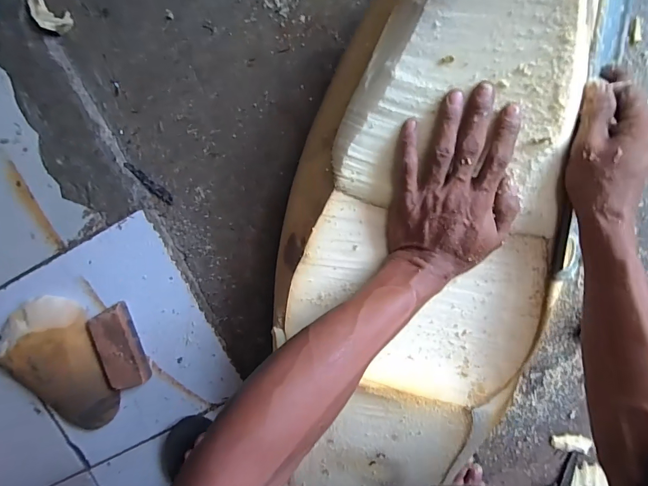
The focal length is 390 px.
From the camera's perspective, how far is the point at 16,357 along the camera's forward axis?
1.818 feet

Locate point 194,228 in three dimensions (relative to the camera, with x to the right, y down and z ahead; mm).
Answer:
(-180, -19, 563)

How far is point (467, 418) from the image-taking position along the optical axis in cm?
40.6

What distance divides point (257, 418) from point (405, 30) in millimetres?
332

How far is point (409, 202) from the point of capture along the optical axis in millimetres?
368

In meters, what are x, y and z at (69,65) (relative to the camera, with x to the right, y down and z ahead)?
(-0.339, -0.236, 0.562)

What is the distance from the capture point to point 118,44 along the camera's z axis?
1.815 feet

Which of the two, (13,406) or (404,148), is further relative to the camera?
(13,406)

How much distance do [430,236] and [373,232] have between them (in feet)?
0.209

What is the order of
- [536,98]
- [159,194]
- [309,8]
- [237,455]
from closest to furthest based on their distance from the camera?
[237,455] → [536,98] → [309,8] → [159,194]

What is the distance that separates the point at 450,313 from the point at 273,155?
308mm

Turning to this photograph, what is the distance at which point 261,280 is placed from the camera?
0.556m

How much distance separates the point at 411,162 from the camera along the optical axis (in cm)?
35.9

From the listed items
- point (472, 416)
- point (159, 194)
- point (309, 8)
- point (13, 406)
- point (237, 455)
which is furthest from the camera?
point (13, 406)

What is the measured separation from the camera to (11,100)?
0.560 metres

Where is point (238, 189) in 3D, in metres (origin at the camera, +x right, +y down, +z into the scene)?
(-0.114, -0.071, 0.544)

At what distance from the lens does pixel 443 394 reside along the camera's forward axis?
0.411 meters

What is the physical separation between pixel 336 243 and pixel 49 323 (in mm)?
424

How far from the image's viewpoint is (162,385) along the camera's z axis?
1.875 ft

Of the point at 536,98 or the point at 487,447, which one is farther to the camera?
the point at 487,447

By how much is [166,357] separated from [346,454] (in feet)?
0.951

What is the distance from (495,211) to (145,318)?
0.481 m

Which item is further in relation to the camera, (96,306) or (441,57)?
(96,306)
